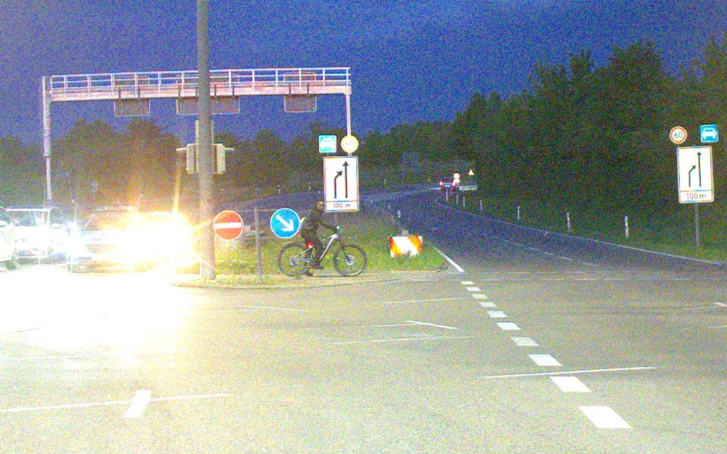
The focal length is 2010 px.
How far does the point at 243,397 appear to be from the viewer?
1668 centimetres

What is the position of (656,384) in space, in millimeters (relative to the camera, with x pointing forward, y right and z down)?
(18001, 2638, 1405)

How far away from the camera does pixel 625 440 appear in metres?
13.5

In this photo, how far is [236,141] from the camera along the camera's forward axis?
42.4 m

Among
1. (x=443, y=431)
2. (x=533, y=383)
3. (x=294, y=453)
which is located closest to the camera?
(x=294, y=453)

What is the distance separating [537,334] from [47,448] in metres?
12.8

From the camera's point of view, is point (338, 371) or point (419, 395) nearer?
point (419, 395)

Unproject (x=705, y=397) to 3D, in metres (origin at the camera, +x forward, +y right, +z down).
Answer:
(16.77, 2.87, 1.42)

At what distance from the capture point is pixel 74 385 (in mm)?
17729

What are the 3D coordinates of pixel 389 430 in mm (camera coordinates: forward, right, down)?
(13984, 182, 1411)

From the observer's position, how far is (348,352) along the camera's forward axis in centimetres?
2196

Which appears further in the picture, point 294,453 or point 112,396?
point 112,396

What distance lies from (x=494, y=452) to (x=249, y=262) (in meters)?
34.7

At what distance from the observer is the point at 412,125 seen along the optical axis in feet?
240

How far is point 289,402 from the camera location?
16.2 meters

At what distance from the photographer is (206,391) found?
56.7 feet

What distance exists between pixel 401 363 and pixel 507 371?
1.33 metres

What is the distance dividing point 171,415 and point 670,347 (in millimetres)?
9136

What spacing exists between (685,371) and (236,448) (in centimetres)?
747

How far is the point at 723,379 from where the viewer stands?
1857 cm

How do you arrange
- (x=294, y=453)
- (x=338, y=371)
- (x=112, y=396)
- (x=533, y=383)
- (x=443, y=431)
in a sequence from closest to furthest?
1. (x=294, y=453)
2. (x=443, y=431)
3. (x=112, y=396)
4. (x=533, y=383)
5. (x=338, y=371)

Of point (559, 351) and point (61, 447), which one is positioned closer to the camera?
point (61, 447)

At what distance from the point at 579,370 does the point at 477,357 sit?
1752 millimetres
